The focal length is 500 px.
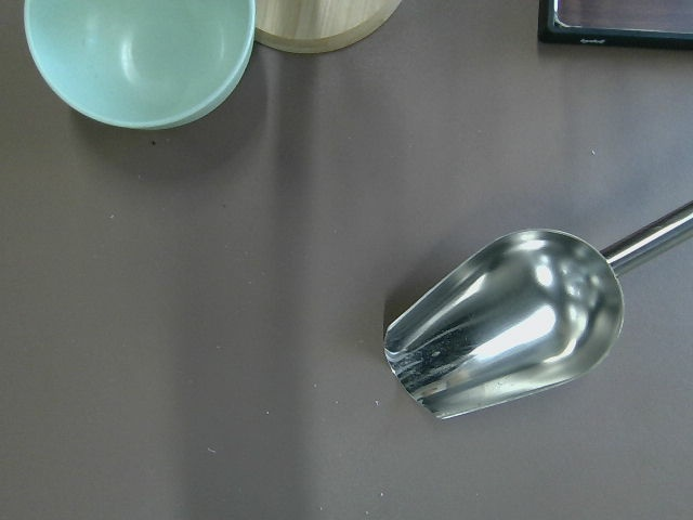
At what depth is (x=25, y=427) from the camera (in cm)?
34.7

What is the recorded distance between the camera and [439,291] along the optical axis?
31.4 cm

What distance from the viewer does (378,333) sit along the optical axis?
0.34m

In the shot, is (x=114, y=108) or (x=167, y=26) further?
(x=167, y=26)

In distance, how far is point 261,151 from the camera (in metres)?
0.34

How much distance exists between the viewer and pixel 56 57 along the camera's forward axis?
0.30m

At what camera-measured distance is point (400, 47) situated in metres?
0.34

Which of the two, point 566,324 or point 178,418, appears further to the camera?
point 178,418

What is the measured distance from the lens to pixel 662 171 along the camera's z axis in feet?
1.11

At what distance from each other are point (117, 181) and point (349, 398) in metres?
0.22

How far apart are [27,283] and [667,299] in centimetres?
44.0

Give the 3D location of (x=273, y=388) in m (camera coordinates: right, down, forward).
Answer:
(-0.051, 0.089, 0.344)

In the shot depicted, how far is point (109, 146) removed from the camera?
0.35 metres

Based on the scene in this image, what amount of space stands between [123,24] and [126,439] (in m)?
0.28

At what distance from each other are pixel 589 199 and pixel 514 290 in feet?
0.29

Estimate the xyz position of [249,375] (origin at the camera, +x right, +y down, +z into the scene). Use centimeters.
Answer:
(-6.8, 8.0, 34.5)

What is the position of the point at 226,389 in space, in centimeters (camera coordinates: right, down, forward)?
(-8.3, 9.0, 34.5)

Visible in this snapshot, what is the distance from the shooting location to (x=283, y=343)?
13.55 inches

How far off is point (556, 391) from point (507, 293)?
0.277 feet

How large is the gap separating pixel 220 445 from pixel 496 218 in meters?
0.24

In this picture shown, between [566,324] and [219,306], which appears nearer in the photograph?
[566,324]
